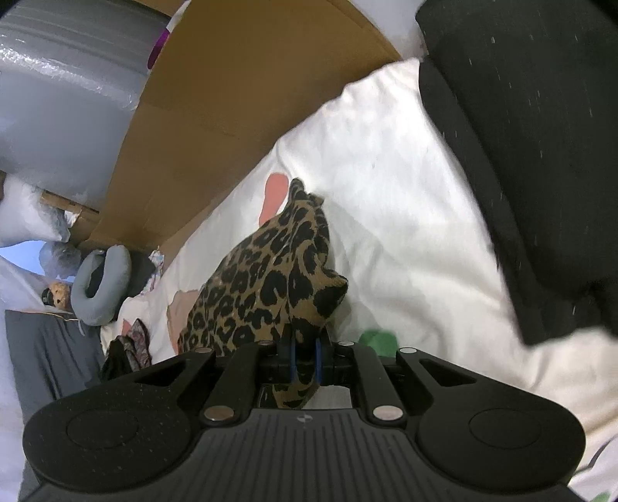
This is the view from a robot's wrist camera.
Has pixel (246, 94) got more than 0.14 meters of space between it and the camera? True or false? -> True.
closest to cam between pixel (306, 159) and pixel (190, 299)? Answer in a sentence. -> When pixel (306, 159) and pixel (190, 299) are compared by distance to the camera, the closer is pixel (306, 159).
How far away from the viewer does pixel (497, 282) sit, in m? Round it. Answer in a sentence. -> The z-distance from the camera to pixel (497, 282) is 0.13 meters.
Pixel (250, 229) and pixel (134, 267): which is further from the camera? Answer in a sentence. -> Of the pair pixel (250, 229) and pixel (134, 267), the one farther out is pixel (134, 267).
